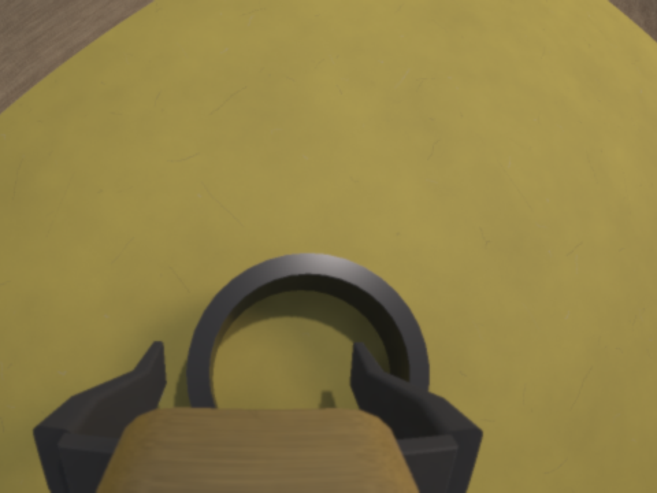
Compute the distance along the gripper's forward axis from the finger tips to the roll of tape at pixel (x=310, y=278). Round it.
1 inch.
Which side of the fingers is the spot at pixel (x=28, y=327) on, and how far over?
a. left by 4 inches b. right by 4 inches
a
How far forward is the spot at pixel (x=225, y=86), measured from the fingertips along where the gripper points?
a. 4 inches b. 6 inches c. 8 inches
a
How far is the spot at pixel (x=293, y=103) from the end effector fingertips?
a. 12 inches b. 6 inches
b
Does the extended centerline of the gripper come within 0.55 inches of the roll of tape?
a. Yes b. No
b
